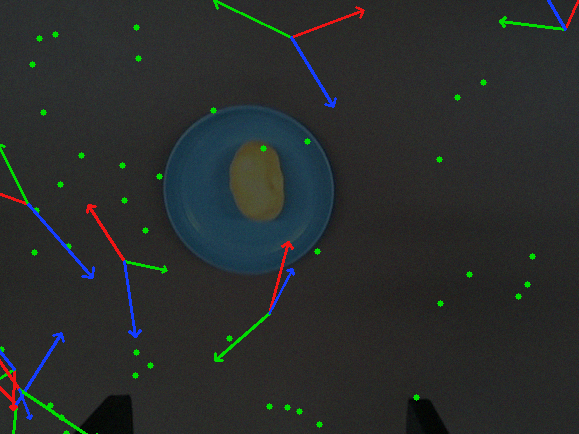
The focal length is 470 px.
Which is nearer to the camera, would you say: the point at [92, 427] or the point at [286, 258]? point at [92, 427]
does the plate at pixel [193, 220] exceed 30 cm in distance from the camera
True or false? true
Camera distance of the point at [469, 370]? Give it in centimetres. 62.4
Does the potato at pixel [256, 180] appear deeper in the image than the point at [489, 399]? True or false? false
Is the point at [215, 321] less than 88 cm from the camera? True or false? true
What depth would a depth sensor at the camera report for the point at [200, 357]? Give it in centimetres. 61.8
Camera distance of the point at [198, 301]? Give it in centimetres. 60.1
